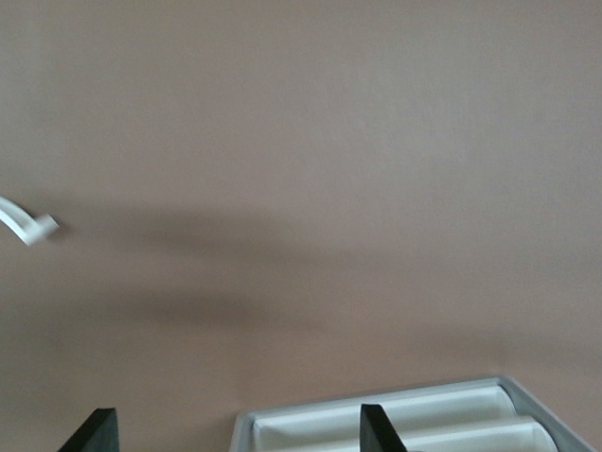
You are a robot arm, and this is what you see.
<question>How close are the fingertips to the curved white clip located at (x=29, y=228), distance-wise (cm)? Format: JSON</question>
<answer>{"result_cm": 31.8}</answer>
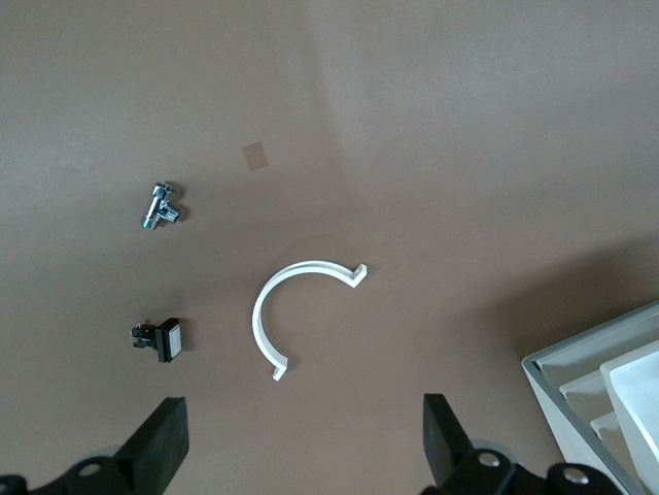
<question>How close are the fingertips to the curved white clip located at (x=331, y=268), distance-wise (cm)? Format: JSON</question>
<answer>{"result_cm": 34.7}</answer>
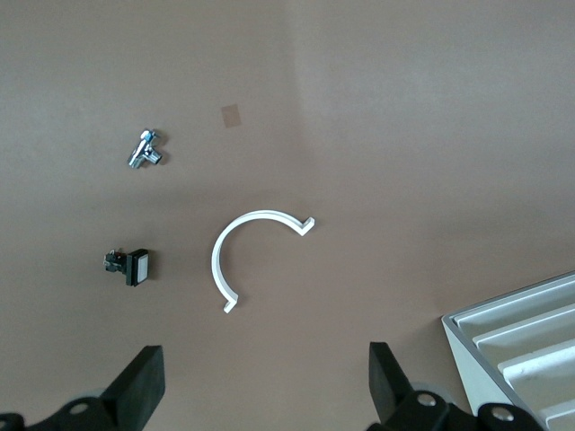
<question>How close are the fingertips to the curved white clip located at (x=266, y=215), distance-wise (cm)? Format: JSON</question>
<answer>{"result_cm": 36.1}</answer>
